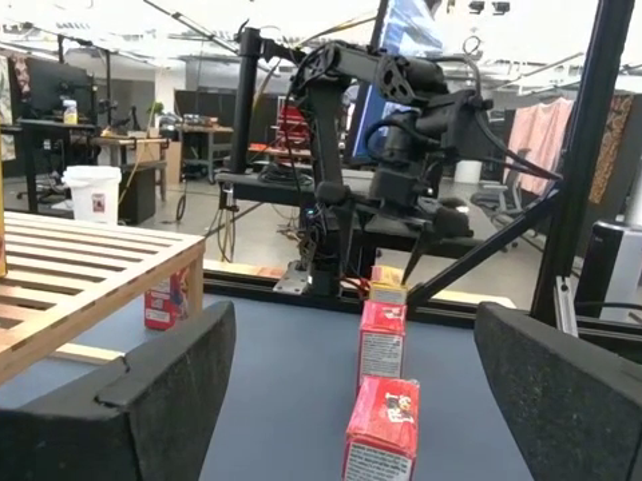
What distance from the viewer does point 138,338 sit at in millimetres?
581

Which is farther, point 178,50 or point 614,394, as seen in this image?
point 178,50

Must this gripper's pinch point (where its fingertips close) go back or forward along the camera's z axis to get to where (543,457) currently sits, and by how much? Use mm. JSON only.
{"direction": "back", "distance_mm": 29}

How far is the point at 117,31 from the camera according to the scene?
4868mm

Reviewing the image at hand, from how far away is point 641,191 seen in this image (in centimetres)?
369.5

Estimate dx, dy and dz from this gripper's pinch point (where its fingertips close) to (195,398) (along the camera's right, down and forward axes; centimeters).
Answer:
(-3.3, 1.0, -2.8)

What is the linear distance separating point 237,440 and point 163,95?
542.9cm

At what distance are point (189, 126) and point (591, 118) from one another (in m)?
5.164

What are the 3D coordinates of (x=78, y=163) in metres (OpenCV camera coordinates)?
(-2.353, -0.745, 4.156)

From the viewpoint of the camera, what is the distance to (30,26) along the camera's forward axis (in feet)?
15.814

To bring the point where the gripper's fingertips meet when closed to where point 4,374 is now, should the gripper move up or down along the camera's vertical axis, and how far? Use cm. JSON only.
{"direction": "down", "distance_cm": 5.1}

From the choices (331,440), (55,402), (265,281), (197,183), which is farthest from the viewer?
(197,183)

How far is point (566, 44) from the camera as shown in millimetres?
4564

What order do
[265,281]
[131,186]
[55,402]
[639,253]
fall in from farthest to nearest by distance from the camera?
1. [131,186]
2. [639,253]
3. [265,281]
4. [55,402]

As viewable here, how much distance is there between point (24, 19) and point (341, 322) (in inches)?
231.79

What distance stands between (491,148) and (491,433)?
12.18 inches

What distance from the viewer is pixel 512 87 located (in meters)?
4.915

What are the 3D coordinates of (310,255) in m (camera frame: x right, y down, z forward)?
(-0.017, 0.026, 0.725)

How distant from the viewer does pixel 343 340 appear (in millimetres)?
635

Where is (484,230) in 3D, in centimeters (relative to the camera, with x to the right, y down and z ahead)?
(45.0, -2.7, 119.3)

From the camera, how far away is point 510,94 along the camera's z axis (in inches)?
195.05

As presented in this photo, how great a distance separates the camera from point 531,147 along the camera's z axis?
4833 millimetres

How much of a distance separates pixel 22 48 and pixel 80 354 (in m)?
5.916

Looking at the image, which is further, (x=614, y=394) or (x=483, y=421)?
(x=483, y=421)

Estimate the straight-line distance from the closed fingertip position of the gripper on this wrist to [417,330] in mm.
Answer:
614

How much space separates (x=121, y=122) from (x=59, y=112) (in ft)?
3.569

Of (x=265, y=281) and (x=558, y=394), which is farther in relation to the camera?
(x=265, y=281)
